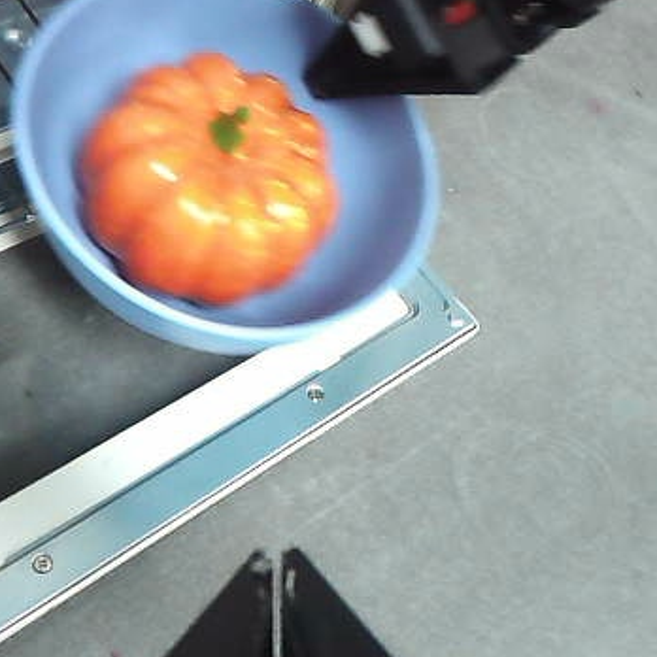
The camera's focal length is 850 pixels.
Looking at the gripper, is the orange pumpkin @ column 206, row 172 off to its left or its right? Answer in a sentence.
The orange pumpkin @ column 206, row 172 lies to the gripper's left.
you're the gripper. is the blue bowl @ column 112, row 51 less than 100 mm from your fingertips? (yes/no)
No
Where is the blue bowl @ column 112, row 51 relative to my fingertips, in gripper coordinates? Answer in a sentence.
In the gripper's frame, the offset from the fingertips to the blue bowl @ column 112, row 51 is 0.061 m to the left, 0.070 m up and 0.224 m forward.
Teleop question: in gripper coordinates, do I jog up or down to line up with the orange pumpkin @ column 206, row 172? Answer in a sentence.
For pointing at the orange pumpkin @ column 206, row 172, the required vertical shift in the gripper's frame is up.
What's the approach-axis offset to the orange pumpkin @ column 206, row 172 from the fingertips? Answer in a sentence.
The axial distance from the jaws to the orange pumpkin @ column 206, row 172 is 0.185 m.
